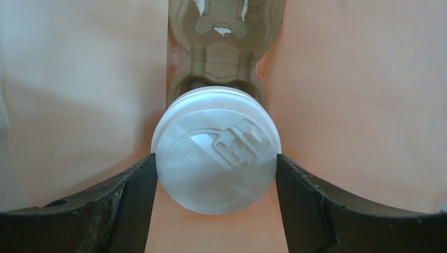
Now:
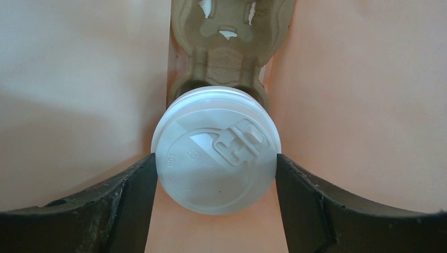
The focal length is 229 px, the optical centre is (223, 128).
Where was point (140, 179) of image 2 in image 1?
on the gripper
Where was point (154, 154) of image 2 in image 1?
on the gripper
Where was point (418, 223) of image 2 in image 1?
on the gripper
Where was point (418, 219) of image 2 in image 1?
on the gripper
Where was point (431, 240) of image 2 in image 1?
on the gripper
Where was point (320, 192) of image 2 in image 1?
on the gripper
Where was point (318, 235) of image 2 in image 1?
on the gripper
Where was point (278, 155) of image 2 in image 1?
on the gripper
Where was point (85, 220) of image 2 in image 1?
on the gripper
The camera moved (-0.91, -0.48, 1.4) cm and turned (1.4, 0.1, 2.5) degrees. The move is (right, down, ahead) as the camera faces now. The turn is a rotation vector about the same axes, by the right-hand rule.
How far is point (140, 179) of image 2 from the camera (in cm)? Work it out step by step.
Same point in image 1: it moves with the camera, so can't triangulate
Depth ≈ 11.0 cm
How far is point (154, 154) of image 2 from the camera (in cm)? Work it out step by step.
Same point in image 1: it moves with the camera, so can't triangulate
Depth ≈ 13.8 cm
